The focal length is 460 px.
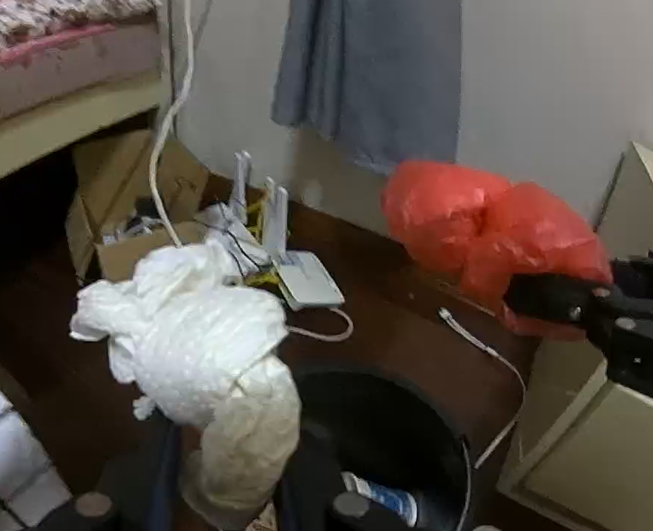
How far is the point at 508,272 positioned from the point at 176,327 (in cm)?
12.6

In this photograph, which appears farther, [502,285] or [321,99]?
[321,99]

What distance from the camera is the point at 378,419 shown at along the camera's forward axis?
466 millimetres

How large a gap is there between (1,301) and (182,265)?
0.863 meters

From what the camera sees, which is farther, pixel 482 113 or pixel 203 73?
pixel 203 73

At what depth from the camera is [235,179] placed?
1.006m

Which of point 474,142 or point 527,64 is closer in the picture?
point 527,64

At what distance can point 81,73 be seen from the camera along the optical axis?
0.702 meters

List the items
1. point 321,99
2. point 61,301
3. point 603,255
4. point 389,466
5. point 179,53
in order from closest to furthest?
1. point 603,255
2. point 389,466
3. point 321,99
4. point 61,301
5. point 179,53

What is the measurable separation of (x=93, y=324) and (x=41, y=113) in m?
0.756

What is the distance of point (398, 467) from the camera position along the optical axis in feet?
1.551

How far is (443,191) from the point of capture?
7.12 inches

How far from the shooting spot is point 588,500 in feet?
1.642

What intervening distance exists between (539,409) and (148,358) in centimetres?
68.0

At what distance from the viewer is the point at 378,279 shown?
944 millimetres

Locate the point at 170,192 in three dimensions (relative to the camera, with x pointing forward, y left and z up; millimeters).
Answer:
(926, 329, 160)

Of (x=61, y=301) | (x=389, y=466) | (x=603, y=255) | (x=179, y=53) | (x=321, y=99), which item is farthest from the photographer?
(x=179, y=53)

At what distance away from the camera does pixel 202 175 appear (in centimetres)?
81.5

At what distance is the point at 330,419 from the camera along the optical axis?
1.576ft

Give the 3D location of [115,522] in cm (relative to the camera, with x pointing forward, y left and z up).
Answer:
(6.3, 3.5, -4.5)

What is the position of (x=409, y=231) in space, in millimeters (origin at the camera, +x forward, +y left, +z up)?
(185, -35, 14)

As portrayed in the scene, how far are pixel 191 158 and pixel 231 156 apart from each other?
187 mm

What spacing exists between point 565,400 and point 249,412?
1.929 ft
